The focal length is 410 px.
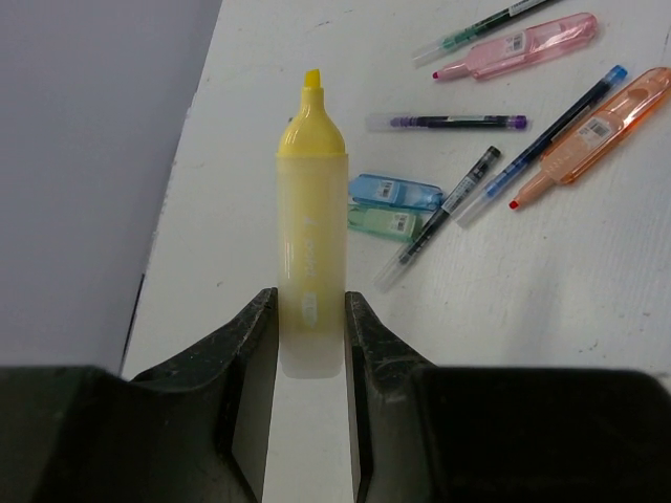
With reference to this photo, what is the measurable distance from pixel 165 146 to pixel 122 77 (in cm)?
10.8

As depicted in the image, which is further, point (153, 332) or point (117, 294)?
point (117, 294)

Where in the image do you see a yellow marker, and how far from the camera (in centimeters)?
[311, 210], 13.1 centimeters

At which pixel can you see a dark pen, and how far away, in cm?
(440, 215), 31.9 cm

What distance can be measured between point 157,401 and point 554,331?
0.275 metres

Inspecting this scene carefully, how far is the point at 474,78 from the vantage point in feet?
1.066

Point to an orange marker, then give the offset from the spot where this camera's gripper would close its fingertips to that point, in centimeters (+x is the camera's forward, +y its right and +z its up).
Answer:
(592, 126), offset (10.9, 17.4, 9.9)

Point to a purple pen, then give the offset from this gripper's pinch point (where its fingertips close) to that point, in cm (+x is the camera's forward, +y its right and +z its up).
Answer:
(446, 123), offset (18.1, 10.1, 12.3)

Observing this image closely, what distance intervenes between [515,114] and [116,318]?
592mm

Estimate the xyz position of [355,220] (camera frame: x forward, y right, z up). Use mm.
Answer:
(366, 25, 31)

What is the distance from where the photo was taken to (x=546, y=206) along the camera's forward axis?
0.279 metres

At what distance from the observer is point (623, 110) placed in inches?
9.91

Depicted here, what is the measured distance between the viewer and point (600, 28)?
0.912 ft

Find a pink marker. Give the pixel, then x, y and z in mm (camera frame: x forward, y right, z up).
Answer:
(519, 47), at (297, 140, 151)

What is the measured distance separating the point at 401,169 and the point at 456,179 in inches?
2.08

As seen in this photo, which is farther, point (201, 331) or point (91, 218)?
point (91, 218)

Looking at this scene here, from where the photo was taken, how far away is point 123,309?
24.59 inches

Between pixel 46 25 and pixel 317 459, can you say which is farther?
pixel 46 25

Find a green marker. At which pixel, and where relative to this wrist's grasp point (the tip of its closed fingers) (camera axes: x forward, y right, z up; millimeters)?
[388, 220], offset (192, 56, 45)

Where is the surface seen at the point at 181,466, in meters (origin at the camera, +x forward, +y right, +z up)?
(0.060, -0.022, -0.031)

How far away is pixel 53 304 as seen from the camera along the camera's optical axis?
55.1 centimetres

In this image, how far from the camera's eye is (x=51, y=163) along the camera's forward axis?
52.1 cm

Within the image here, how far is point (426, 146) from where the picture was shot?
346mm
